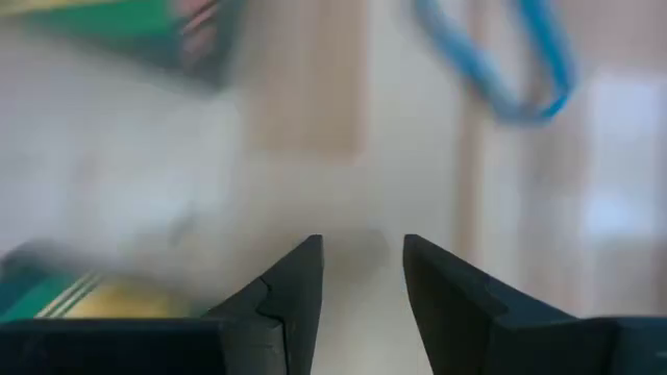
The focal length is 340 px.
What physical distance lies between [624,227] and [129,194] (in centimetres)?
18.1

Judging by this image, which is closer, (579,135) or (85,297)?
(85,297)

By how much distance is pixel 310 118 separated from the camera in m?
0.114

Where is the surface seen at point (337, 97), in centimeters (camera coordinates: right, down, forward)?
(0.1, -3.2, 11.5)

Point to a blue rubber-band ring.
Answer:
(500, 63)

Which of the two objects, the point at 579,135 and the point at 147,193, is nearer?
the point at 147,193

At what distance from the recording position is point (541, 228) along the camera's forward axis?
0.126 meters

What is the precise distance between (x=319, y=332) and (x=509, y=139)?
0.098 m

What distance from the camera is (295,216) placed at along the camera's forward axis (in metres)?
0.114

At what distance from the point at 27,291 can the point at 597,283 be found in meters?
0.193

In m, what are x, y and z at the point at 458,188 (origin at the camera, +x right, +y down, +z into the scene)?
(0.044, -0.001, 0.122)

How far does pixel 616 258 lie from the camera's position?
13.1 centimetres

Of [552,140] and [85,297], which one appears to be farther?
[552,140]

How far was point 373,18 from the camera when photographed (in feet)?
0.383

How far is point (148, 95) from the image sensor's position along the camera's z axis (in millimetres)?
107

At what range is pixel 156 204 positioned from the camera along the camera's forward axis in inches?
4.26

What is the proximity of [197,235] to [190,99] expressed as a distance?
0.044 metres

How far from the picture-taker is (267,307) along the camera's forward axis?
0.061 m
